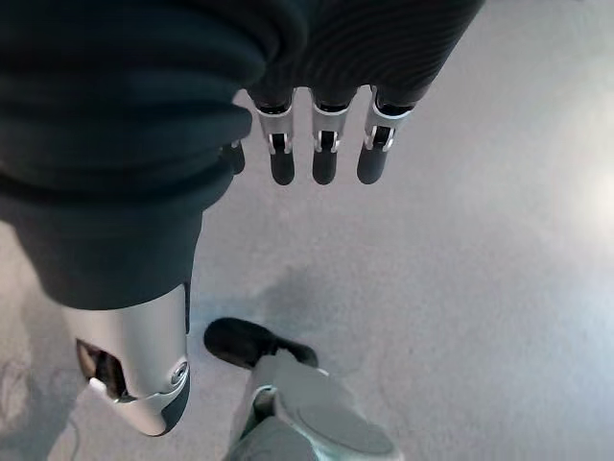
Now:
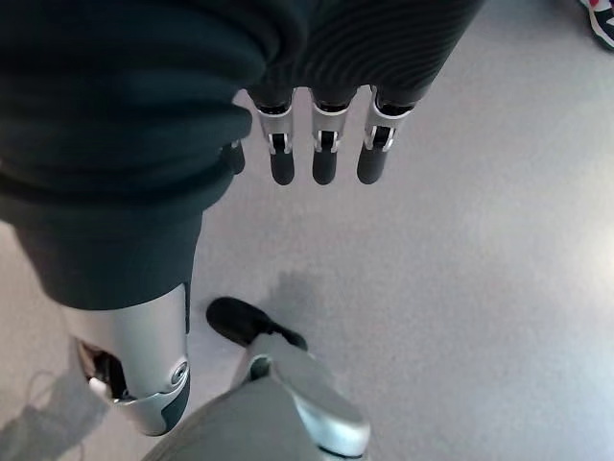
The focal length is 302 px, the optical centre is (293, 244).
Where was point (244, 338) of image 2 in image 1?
[245, 360]
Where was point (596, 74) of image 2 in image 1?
[568, 15]
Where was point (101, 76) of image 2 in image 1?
on the gripper
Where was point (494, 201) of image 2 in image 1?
[487, 165]
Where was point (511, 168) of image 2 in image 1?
[499, 128]
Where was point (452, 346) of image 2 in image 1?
[469, 326]
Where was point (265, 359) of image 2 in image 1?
[269, 390]
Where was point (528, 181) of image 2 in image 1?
[518, 139]
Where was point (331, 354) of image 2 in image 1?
[344, 358]
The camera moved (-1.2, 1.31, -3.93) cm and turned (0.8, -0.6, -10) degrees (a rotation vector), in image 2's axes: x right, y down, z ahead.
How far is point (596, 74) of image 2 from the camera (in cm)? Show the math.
Same point in image 1: (568, 15)
Lens distortion: too large to triangulate
Depth by eye ≈ 68.4 cm
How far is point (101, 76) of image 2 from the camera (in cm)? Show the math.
Same point in image 1: it moves with the camera, so can't triangulate
Depth by eye ≈ 5.0 cm
